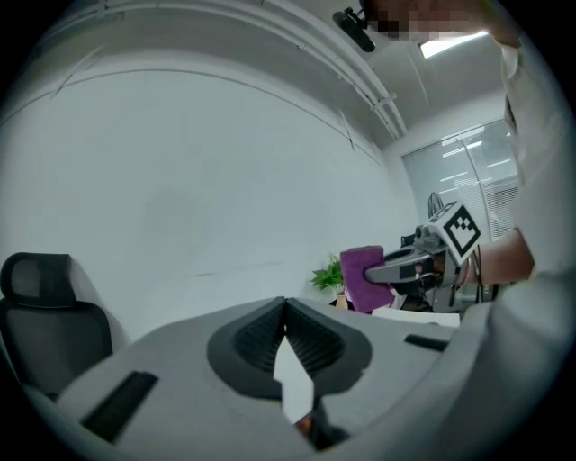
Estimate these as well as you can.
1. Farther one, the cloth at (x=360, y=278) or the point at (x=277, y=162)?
The point at (x=277, y=162).
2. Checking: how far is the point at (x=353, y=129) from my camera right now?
146.1cm.
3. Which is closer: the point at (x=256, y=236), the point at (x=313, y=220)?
The point at (x=256, y=236).
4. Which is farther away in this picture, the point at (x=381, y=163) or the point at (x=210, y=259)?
The point at (x=381, y=163).
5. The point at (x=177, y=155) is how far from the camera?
38.6cm.
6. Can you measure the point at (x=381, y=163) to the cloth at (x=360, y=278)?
240.7cm.
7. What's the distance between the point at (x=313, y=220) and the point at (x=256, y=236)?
32.5cm.
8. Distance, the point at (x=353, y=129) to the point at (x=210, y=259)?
211.2cm.
